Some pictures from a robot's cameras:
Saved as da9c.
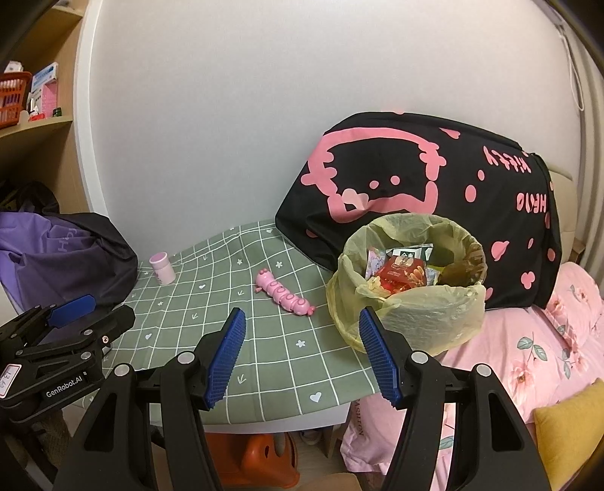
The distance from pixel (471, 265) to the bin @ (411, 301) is 4.9 inches.
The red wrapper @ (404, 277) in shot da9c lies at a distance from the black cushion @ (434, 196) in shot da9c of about 9.3 inches.
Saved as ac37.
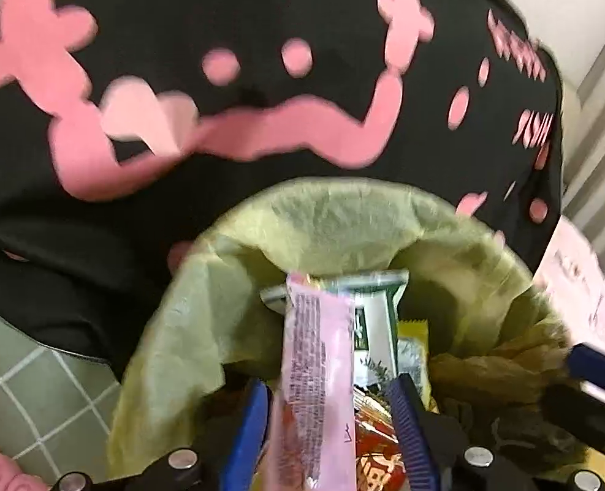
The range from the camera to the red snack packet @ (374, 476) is 5.4 inches.
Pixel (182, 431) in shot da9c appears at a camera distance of 1.7 inches.
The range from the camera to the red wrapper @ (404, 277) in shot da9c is 11.8 inches.
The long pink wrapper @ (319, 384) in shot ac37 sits 5.6 inches from the camera.
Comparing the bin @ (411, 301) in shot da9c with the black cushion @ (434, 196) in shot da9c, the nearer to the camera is the bin.
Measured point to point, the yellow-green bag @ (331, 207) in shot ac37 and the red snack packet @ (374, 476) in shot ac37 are 5.1 inches apart.
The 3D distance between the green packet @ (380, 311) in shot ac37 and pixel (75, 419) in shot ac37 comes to 8.0 inches.
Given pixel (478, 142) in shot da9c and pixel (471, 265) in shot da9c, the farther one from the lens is pixel (478, 142) in shot da9c.
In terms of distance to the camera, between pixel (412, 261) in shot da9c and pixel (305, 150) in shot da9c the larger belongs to pixel (305, 150) in shot da9c.
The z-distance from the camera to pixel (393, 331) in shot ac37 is 7.7 inches.
